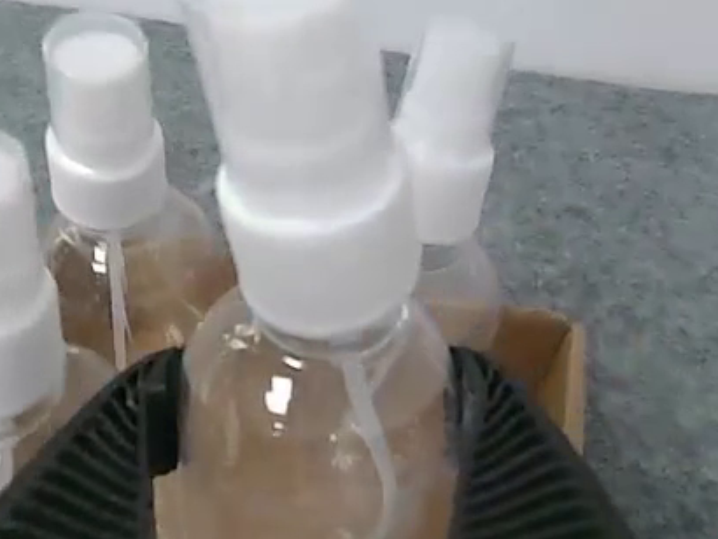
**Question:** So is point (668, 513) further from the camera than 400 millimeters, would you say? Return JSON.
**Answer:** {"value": false}

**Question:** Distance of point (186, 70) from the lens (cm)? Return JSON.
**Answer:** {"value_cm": 38.0}

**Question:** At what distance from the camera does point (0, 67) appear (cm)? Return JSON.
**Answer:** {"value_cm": 37.9}

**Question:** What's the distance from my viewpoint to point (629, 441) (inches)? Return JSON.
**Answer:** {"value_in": 9.9}

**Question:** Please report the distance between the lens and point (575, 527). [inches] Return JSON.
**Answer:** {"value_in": 3.5}

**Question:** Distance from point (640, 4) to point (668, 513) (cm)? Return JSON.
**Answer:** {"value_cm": 22.1}

